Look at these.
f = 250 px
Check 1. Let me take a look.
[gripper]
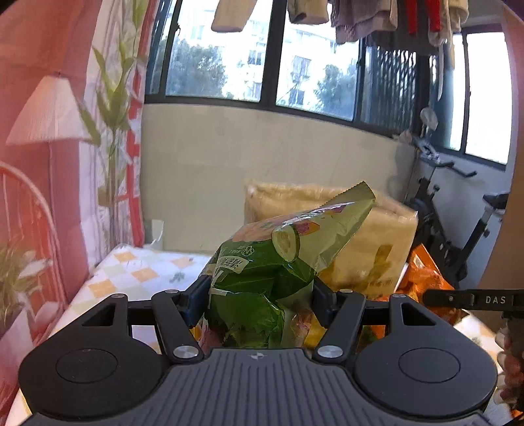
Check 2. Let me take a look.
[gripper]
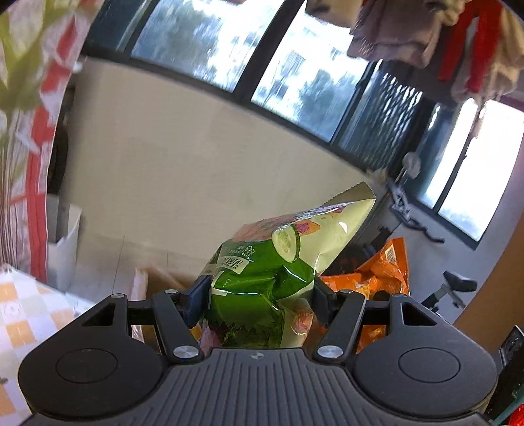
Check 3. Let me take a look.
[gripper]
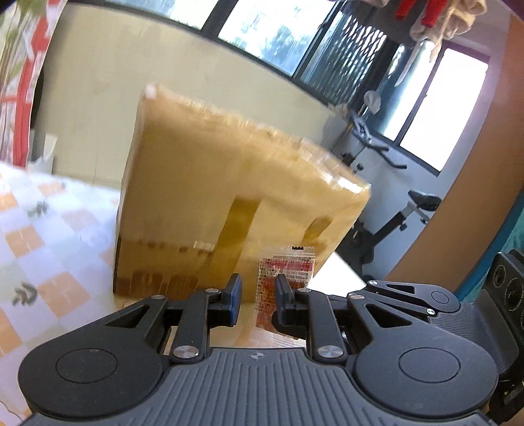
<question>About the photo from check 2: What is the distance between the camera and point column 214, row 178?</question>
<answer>approx. 134.7 cm</answer>
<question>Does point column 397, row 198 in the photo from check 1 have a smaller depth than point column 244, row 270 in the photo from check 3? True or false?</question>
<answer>false</answer>
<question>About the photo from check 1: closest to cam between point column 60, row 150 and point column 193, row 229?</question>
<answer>point column 60, row 150</answer>
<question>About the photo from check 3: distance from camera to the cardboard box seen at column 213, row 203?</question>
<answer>approx. 22.2 cm</answer>
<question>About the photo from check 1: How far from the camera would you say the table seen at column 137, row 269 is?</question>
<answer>approx. 54.5 cm</answer>
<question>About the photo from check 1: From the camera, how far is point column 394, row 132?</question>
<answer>approx. 181.4 cm</answer>
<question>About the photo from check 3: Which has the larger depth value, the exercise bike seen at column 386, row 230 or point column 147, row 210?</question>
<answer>the exercise bike seen at column 386, row 230</answer>
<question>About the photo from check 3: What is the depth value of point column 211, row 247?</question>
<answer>approx. 25.1 cm</answer>
